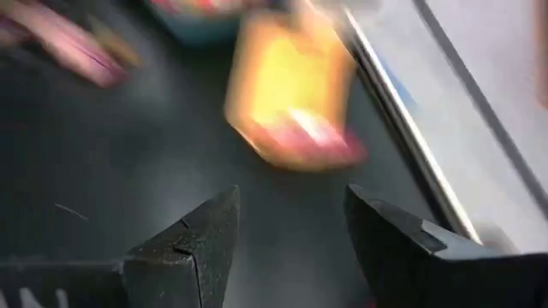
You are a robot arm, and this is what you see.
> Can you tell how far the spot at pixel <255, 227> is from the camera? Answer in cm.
Depth: 42.2 centimetres.
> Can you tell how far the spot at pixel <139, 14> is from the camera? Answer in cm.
Depth: 49.3 centimetres.
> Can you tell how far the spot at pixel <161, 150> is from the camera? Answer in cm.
Depth: 43.7 centimetres.
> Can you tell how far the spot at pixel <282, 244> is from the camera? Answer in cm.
Depth: 42.0 centimetres.
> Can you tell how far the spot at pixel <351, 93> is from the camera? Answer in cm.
Depth: 49.3 centimetres.
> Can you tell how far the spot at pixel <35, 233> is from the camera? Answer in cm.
Depth: 39.1 centimetres.
